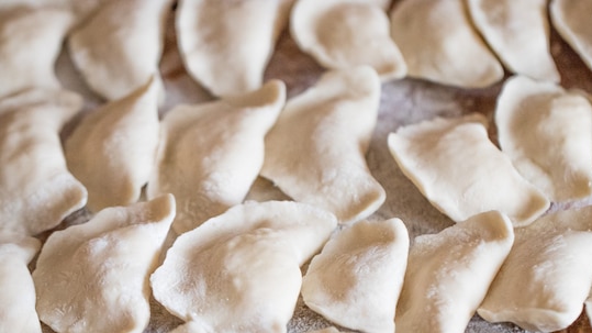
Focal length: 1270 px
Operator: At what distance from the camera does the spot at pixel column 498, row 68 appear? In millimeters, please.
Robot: Approx. 587mm
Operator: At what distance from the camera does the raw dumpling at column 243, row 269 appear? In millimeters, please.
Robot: Approx. 501mm
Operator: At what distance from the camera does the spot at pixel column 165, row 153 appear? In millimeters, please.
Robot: Approx. 564mm
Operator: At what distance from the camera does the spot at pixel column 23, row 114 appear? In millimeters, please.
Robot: Approx. 568mm
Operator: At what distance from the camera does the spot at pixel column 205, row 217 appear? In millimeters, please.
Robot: Approx. 539mm
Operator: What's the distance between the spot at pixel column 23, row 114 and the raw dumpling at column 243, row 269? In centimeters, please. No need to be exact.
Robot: Approx. 14cm
